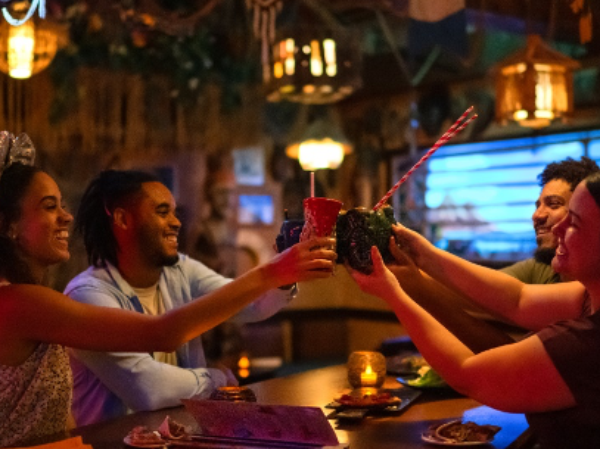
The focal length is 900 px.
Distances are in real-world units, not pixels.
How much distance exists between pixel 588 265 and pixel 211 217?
712cm

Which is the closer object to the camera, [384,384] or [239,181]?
[384,384]

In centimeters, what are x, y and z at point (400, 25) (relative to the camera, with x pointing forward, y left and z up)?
(851, -95, 189)

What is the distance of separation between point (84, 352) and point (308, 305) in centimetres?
678

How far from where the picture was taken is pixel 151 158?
29.0 feet

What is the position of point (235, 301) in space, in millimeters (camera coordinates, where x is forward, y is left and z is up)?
(2449, 177, -208)

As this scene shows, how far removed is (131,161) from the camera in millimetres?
8719

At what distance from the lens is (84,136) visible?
26.9 feet

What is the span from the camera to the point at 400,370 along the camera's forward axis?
3.67 m

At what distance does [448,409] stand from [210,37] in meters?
6.37

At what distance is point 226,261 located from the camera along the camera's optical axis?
9177mm

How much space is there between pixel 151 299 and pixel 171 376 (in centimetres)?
58

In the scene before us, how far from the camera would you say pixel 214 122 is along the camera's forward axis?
8.98 meters

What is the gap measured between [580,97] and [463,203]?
4.96ft

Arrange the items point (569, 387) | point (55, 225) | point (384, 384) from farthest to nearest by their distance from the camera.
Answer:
point (384, 384)
point (55, 225)
point (569, 387)

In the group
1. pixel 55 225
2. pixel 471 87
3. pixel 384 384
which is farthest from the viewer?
pixel 471 87

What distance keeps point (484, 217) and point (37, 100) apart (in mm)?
4092

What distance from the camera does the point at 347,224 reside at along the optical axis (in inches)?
98.6

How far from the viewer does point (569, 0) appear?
10.8ft

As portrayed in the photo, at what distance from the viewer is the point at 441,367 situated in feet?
7.34

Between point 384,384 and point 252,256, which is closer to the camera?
point 384,384

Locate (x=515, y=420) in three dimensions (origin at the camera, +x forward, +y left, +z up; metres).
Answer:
(2.71, -0.64, -0.58)

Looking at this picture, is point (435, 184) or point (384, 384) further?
point (435, 184)
